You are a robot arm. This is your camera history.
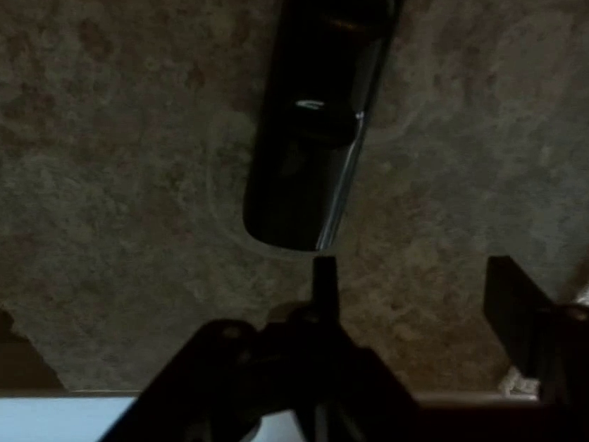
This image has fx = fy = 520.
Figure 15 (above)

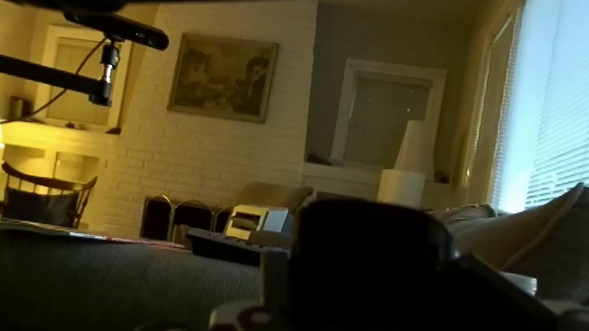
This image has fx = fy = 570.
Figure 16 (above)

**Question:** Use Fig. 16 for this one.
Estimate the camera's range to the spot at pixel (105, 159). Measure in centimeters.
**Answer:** ~415.5 cm

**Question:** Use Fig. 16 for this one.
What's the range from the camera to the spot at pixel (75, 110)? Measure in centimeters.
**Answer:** ~439.2 cm

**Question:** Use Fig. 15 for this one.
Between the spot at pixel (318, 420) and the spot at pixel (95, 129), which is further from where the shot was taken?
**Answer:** The spot at pixel (95, 129)

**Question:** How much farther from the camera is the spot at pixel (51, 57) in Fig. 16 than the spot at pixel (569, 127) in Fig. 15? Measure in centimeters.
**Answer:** 420.8 cm

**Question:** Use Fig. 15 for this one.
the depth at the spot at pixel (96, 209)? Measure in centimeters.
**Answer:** ~25.4 cm

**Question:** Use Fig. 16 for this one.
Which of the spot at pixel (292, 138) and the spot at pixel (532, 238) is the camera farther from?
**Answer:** The spot at pixel (292, 138)

